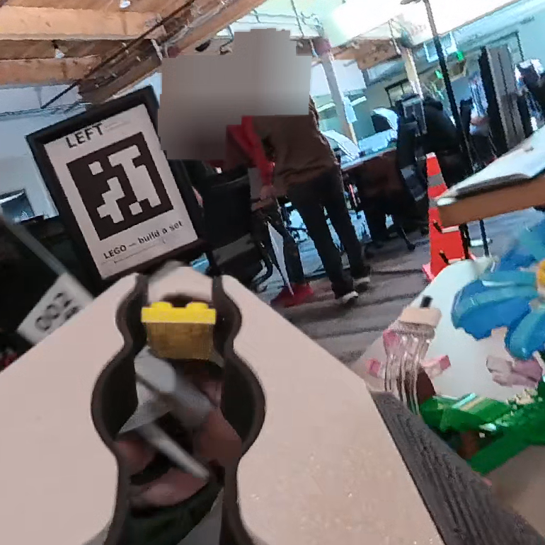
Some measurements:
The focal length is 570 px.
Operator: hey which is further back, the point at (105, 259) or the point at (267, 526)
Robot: point at (105, 259)
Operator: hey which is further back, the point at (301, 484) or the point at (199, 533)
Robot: point at (199, 533)
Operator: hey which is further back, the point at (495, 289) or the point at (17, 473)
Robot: point at (495, 289)
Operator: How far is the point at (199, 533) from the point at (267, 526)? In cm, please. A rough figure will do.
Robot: 29
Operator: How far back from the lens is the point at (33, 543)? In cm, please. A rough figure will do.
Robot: 6
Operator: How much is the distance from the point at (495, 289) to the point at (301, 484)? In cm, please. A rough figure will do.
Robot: 32
